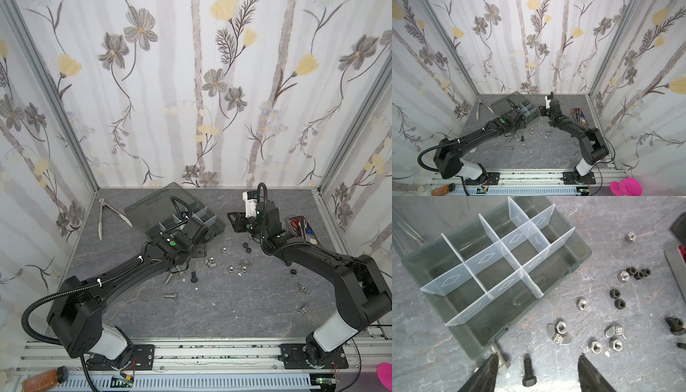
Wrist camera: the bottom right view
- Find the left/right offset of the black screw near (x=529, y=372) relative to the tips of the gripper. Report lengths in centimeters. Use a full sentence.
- The side-to-side move that centers the gripper on the black screw near (x=529, y=372) is 1.5 centimeters to the left.
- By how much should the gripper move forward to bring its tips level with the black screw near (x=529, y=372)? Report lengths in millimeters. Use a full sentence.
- Along the gripper's pointing direction, the black screw near (x=529, y=372) lies ahead of the fingertips by 69 millimeters.
